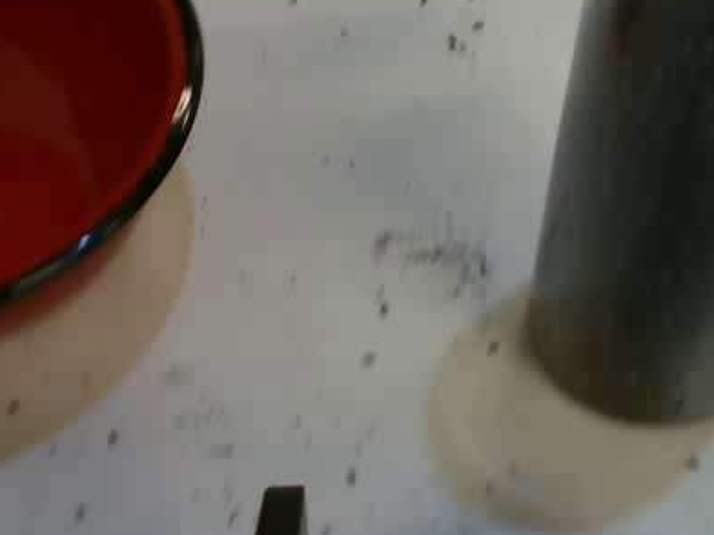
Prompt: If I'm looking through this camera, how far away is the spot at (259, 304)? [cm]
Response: Approximately 31.5 cm.

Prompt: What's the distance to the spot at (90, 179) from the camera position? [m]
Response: The depth is 0.344 m.

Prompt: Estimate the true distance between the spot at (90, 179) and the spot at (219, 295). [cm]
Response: Close to 6.1 cm.

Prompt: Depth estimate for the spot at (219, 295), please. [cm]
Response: That's 31.8 cm.

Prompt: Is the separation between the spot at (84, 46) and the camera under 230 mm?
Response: Nope.

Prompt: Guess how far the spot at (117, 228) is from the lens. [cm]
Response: It's 26.2 cm away.

